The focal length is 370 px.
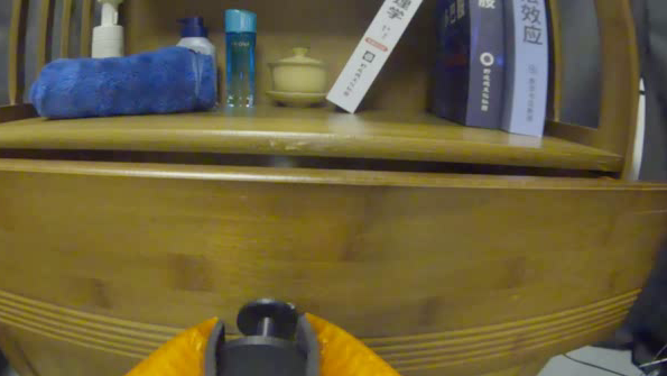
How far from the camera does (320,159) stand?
196mm

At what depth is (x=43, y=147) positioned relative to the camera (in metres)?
0.173

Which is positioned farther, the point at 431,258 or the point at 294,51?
the point at 294,51

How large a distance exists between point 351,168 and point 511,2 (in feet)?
0.793

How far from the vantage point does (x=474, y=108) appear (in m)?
0.314

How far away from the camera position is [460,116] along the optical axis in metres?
0.337

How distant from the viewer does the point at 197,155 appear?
18.7 centimetres

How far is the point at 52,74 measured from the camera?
22.4 cm

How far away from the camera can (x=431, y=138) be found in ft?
0.705

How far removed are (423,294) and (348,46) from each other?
1.452 ft

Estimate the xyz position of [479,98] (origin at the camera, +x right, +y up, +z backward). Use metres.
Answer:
(0.137, 0.092, -0.311)

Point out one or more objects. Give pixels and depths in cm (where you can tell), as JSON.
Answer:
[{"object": "white pump bottle", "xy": [109, 26], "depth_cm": 36.4}, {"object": "rolled blue towel", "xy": [122, 84], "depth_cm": 25.4}, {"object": "countertop", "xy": [436, 143], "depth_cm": 20.8}, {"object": "teal bottle", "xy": [239, 56], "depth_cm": 41.3}, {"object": "dark round knob", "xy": [266, 319]}, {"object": "small lidded pot", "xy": [298, 74], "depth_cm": 41.2}]

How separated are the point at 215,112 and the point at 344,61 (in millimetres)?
265

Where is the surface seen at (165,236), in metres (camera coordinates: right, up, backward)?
(-0.070, -0.024, -0.143)

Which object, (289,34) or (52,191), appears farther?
(289,34)

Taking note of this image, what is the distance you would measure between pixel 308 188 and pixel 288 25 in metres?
0.429

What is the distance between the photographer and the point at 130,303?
0.148 m

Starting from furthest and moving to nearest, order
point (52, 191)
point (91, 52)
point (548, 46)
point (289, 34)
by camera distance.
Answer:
point (289, 34), point (91, 52), point (548, 46), point (52, 191)
